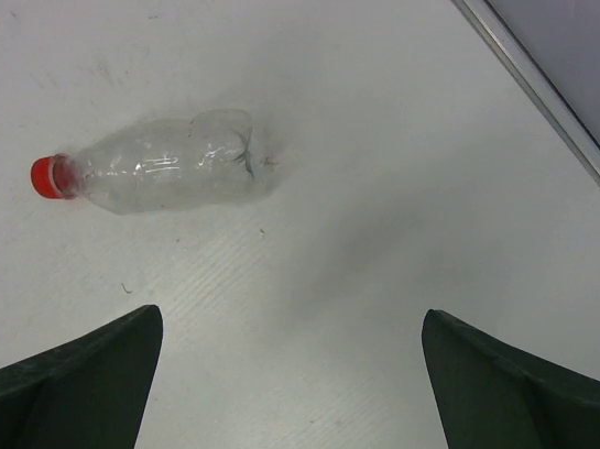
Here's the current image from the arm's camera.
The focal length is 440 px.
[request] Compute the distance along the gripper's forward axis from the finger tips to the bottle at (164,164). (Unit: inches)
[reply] It's 5.4 inches.
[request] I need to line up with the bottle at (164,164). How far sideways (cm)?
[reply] About 8.2 centimetres to the left, I think.
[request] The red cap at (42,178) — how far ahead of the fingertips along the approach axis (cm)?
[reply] It's 15.2 centimetres.
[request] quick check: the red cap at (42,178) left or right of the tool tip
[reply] left
